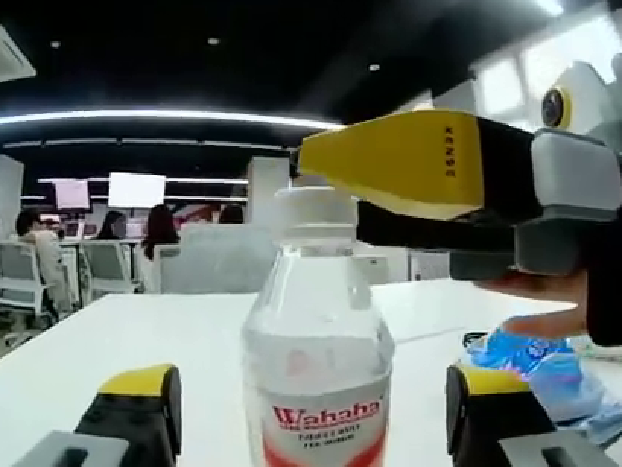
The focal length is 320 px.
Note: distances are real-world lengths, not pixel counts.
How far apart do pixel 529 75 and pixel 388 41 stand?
163.9cm

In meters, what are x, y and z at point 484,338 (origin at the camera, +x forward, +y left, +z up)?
(0.294, -0.182, -0.113)

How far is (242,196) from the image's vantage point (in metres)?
5.87

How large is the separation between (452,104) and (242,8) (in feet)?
8.36

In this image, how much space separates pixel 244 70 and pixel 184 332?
12.949 ft

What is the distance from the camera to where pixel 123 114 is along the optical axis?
159.16 inches

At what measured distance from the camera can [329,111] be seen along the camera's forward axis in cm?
487.2

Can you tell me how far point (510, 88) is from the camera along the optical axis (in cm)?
246.7

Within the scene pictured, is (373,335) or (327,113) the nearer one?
(373,335)

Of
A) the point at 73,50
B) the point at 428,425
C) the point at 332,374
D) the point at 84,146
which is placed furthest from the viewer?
the point at 84,146

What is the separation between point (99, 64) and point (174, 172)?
8.525 feet

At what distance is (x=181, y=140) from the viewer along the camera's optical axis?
17.659 ft

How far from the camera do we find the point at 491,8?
7.272 feet

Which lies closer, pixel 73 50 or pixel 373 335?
pixel 373 335

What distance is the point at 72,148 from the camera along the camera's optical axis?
14.130 feet

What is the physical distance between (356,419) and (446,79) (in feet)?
13.51

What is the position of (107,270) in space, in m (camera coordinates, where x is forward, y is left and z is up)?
(2.230, 1.649, -0.310)

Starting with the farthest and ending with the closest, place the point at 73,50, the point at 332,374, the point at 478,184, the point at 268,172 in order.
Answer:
1. the point at 268,172
2. the point at 73,50
3. the point at 332,374
4. the point at 478,184

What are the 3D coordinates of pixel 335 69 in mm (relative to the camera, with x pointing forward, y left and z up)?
(3744, -299, 2095)

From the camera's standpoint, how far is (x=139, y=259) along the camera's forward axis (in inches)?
87.67

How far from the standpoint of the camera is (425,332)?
528mm

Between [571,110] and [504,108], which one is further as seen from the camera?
[504,108]

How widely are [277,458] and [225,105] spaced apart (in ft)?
16.59
